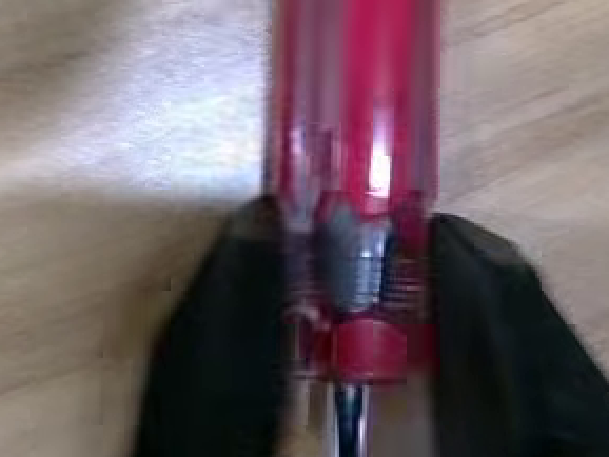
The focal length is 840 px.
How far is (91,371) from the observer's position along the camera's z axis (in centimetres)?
11.7

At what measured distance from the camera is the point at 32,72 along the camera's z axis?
11.8 centimetres

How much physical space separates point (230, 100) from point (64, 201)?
2.8cm

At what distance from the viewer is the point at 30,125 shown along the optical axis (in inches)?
4.65

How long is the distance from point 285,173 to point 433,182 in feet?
0.07

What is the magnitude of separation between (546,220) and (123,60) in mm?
66

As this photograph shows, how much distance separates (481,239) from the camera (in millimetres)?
108

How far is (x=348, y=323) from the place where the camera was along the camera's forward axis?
0.11 metres

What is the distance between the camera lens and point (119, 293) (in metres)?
0.12

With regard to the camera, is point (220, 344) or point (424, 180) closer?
point (220, 344)

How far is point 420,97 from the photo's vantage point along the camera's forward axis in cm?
11.0

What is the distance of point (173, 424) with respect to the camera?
0.265 ft

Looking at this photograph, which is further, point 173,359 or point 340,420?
point 340,420

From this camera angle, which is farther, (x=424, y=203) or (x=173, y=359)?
(x=424, y=203)

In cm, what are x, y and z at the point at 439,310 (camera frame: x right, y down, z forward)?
(1.7, 1.1, 10.9)

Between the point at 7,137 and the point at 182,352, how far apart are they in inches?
1.93

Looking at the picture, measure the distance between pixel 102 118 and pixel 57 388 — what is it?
0.04 m

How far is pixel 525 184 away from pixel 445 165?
0.01 m

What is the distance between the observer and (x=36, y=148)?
0.12m

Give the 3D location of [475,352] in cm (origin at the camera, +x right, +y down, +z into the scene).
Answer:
(1.9, 1.4, 9.5)

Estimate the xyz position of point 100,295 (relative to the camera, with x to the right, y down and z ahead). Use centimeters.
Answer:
(-2.9, 0.9, 11.8)
